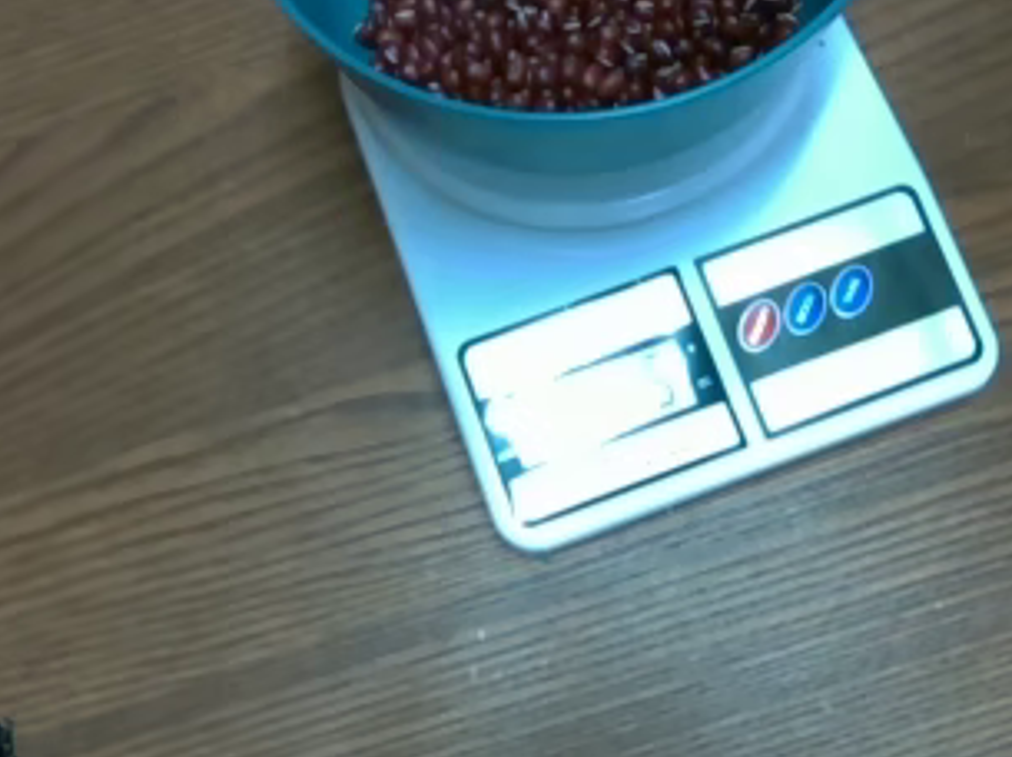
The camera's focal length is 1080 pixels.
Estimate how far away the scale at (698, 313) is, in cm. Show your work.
True size ≈ 15.2 cm
Edges: (423, 323), (910, 146)
Size in the image = √((910 - 423)² + (323 - 146)²) = 518 px
Distance = focal length · true size / size in the image = 1080 · 15.2 / 518 = 31.7 cm
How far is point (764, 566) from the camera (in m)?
0.307
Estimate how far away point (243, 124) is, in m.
0.358
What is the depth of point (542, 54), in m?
0.300
